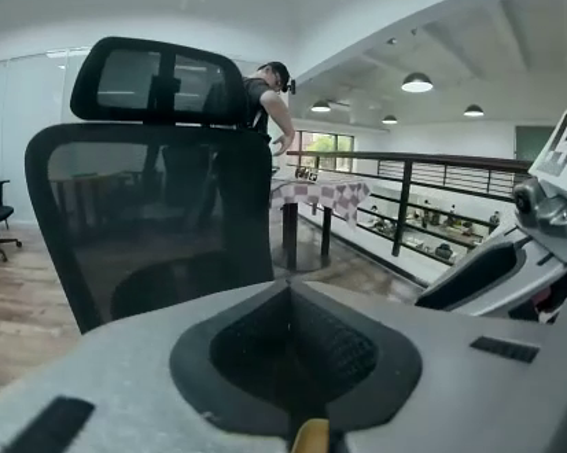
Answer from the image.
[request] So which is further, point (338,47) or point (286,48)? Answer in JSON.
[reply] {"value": "point (286,48)"}
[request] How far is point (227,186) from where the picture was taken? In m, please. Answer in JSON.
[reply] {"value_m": 0.458}
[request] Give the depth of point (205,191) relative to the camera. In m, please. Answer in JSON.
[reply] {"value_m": 0.428}
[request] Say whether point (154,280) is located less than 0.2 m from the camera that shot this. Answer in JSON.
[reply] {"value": false}
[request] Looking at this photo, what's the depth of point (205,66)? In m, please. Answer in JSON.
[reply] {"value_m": 0.354}
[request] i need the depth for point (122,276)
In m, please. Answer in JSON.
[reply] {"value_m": 0.339}
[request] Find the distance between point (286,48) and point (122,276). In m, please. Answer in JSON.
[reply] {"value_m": 3.526}
